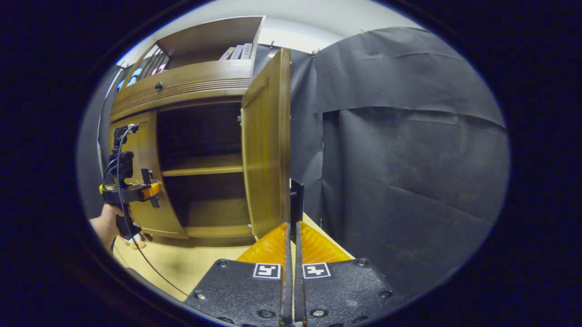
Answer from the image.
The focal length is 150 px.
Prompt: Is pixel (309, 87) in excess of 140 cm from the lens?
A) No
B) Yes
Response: A) No

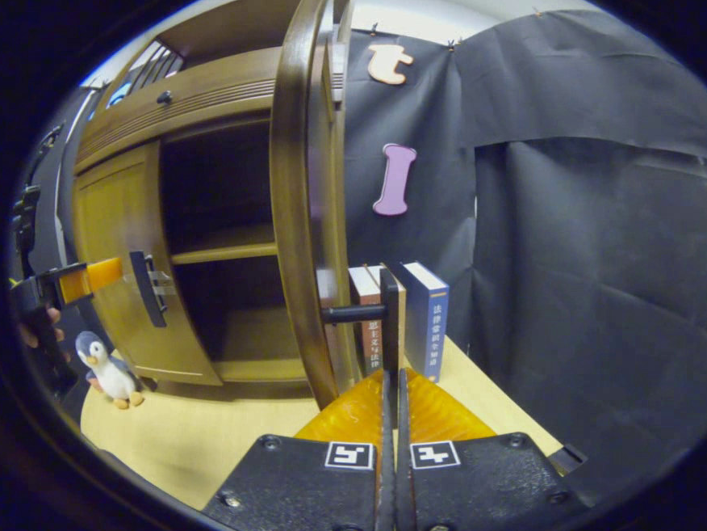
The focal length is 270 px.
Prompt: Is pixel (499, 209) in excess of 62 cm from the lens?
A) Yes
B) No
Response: A) Yes

